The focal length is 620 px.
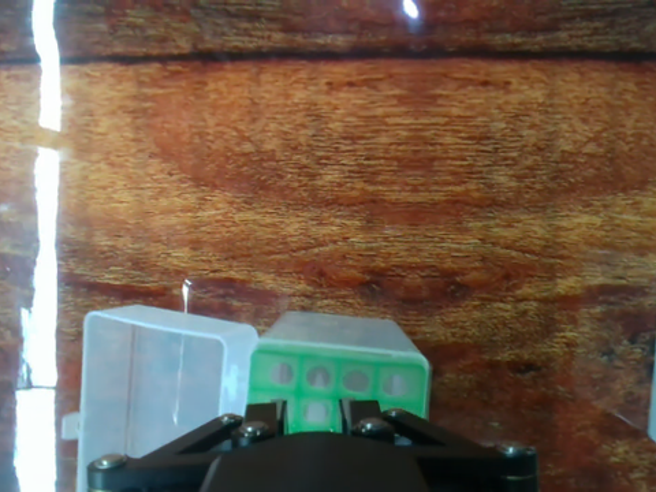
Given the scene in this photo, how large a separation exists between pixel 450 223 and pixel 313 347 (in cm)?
16.9

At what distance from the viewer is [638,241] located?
41.4 centimetres

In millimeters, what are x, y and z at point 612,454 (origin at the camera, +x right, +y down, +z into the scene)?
(191, 140, 420)

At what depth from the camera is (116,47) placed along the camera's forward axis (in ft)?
1.384

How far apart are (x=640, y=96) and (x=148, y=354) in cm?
37.4

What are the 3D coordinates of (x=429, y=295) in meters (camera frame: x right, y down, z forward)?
(0.069, 0.034, 0.421)

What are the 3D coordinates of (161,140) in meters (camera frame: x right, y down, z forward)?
(-0.114, -0.073, 0.423)

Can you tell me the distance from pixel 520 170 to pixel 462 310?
0.102 m

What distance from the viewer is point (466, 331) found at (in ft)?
1.380

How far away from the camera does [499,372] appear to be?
42.1 cm

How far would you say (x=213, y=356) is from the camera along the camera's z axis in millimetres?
421

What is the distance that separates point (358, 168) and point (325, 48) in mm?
84

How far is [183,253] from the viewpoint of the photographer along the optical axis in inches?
16.73

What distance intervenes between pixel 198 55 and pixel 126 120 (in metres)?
0.067

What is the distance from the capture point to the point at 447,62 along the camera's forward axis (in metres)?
0.415

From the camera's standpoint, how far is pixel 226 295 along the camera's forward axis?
425 millimetres

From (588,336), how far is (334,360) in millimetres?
214

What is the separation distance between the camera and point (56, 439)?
0.433m
